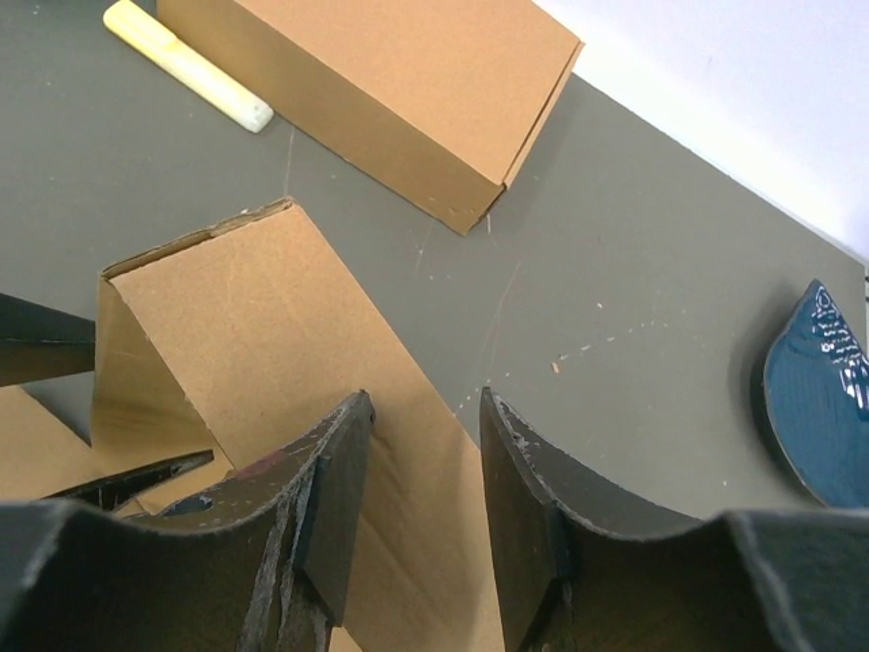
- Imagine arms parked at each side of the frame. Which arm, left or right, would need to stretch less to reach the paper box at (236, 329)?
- left
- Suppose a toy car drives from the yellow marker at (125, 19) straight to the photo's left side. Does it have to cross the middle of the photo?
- no
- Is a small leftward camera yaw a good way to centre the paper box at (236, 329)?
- yes
